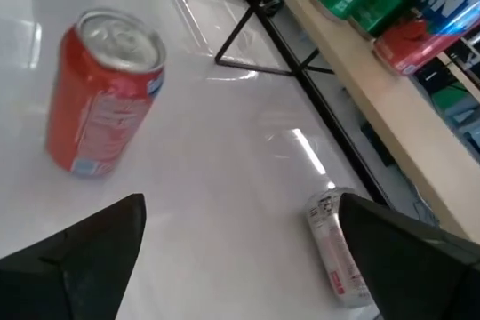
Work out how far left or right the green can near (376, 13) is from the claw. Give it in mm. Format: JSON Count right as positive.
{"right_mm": 203}
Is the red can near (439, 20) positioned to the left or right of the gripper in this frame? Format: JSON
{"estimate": "right"}
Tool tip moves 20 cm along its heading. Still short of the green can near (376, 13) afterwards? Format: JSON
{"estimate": true}
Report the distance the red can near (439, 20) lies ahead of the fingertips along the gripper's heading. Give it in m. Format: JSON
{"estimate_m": 0.270}
